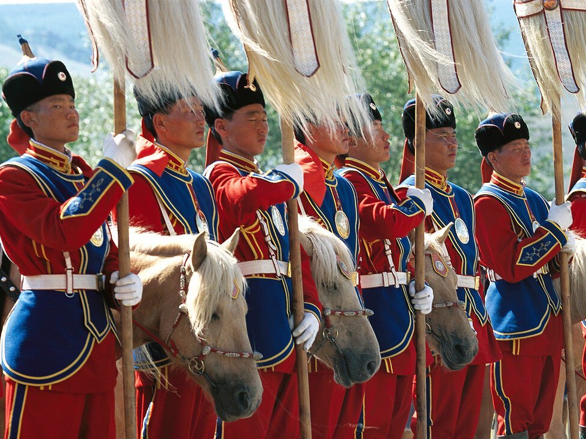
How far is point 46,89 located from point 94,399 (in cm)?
133

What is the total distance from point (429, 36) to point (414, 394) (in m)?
2.74

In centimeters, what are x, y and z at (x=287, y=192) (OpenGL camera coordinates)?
(-3, 13, -792)

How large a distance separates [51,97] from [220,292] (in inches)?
45.6

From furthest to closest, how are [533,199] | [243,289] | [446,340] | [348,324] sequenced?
[533,199] → [446,340] → [348,324] → [243,289]

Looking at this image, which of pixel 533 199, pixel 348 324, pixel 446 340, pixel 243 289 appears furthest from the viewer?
pixel 533 199

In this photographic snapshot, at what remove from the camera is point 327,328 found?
329 inches

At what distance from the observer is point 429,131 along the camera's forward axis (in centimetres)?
1113

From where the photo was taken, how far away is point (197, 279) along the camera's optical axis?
22.1 ft

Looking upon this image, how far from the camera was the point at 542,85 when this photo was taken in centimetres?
1083

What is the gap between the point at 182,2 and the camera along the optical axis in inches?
278

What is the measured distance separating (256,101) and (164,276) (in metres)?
2.01

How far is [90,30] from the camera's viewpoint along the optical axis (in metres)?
6.87

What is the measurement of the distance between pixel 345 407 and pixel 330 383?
31 cm

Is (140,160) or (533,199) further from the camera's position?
(533,199)

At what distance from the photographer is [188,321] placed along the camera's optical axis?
22.6 feet

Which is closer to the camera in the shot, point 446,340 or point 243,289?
point 243,289

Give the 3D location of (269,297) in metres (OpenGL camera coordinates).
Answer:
(-0.11, -0.38, -8.07)

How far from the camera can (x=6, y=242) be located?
6.76m

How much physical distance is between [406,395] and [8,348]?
3719 mm

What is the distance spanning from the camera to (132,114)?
3934 centimetres

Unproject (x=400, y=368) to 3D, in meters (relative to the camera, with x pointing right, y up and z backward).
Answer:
(0.61, -0.85, -9.56)

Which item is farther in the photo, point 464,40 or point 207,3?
point 464,40
